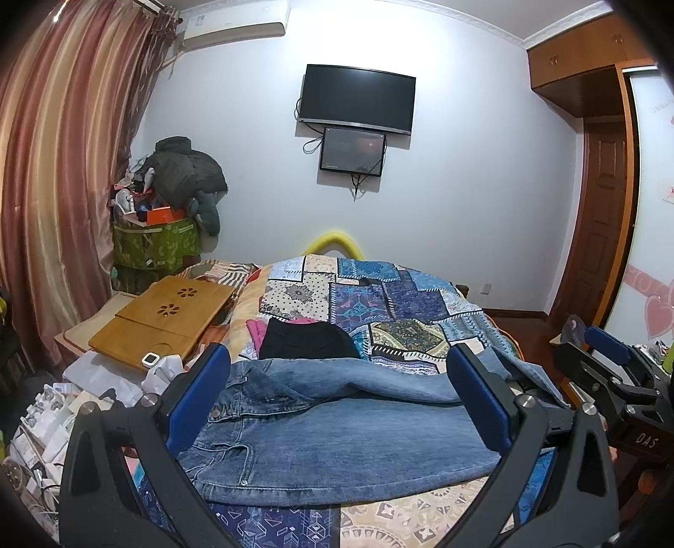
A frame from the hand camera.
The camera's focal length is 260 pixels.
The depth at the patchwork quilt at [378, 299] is 3.0 ft.
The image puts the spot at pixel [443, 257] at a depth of 6.0 ft.
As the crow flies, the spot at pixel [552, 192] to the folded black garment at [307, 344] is 7.7 ft.
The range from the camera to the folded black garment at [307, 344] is 2.1 ft.
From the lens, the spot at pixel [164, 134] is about 4.9 ft away.
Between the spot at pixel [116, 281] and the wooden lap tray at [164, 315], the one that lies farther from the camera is the spot at pixel [116, 281].
